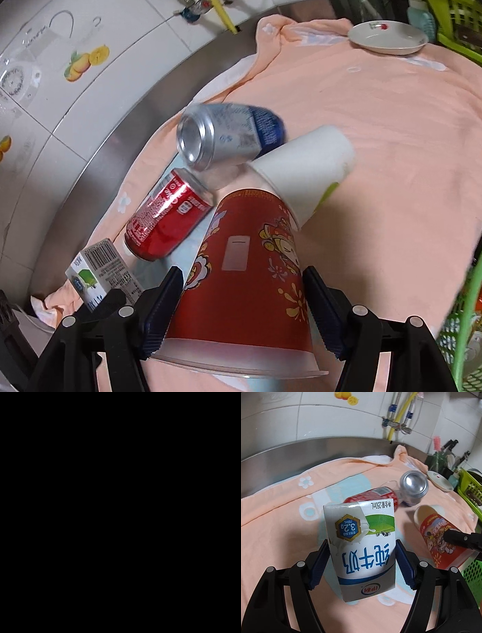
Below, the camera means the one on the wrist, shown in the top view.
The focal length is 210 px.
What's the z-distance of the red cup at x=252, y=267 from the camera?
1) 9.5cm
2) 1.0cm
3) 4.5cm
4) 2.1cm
1
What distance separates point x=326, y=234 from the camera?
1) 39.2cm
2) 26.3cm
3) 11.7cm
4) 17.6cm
4
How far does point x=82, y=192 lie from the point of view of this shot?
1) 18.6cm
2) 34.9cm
2
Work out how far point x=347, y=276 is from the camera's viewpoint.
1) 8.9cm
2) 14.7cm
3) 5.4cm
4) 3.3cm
2
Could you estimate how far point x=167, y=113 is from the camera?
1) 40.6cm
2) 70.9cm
1
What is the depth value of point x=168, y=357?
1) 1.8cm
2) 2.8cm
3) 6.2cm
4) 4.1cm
3
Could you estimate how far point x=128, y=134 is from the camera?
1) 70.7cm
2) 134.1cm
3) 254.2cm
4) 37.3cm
4
